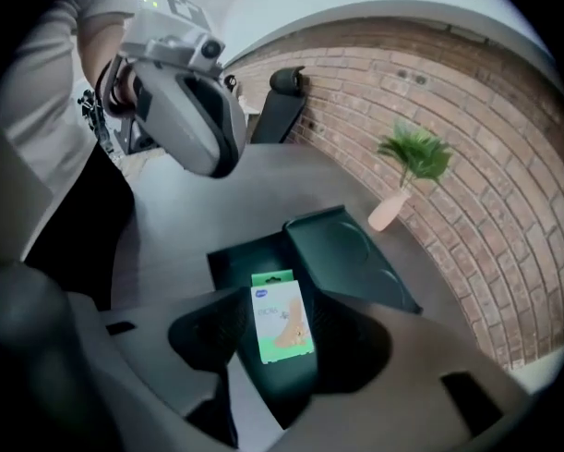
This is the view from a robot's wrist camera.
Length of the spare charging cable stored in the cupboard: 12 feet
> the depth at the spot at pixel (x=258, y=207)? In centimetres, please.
Somewhere near 34.3cm.
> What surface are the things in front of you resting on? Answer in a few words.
A grey tabletop.
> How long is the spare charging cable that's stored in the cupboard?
The spare charging cable is 12 feet long.
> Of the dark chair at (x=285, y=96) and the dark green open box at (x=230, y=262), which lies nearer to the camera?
The dark green open box is closest.
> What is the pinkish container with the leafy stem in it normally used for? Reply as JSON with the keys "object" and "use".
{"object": "vase", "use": "holding flowers or plant stems"}
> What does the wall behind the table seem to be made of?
The wall seems to be made of bricks.
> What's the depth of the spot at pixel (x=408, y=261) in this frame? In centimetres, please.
That's 31.8cm.
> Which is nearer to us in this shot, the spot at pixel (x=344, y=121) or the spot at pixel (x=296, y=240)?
I'd say the spot at pixel (x=296, y=240).
